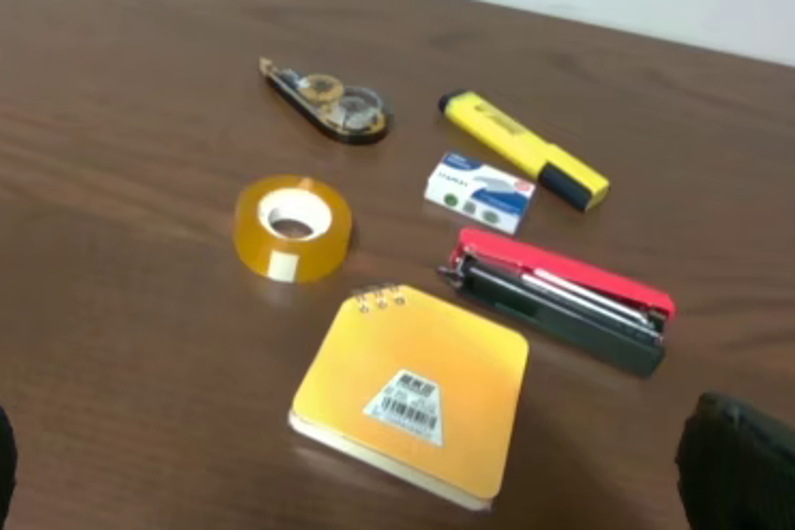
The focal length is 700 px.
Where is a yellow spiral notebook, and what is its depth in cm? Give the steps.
Pixel: (408, 395)
Endpoints: (323, 344), (511, 428)
Span in the image = √((511 - 323)² + (428 - 344)²) = 206 px
Real span ≈ 7.8 cm
Depth = focal length × real span / span in the image = 700 × 7.8 / 206 = 26.5 cm
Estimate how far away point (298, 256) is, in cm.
31.4
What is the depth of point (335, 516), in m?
0.241
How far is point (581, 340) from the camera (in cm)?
30.9
